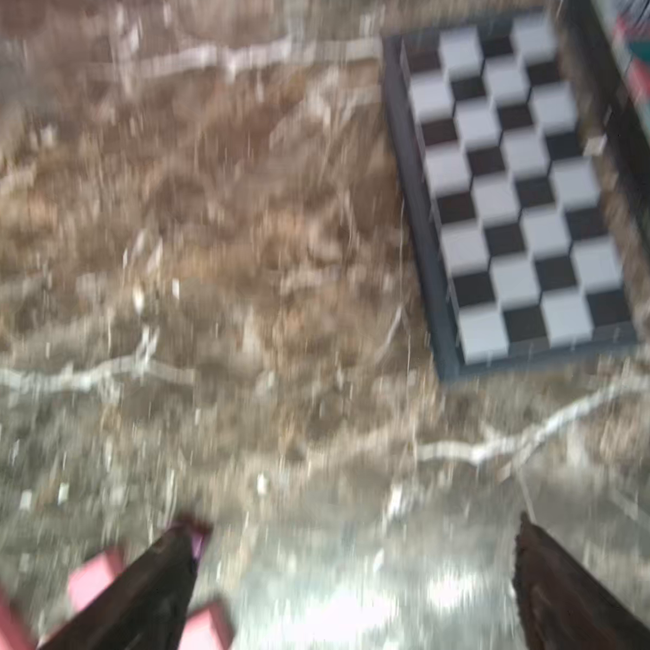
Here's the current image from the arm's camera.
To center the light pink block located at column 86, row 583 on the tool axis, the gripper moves 7 in to the left and 6 in down.
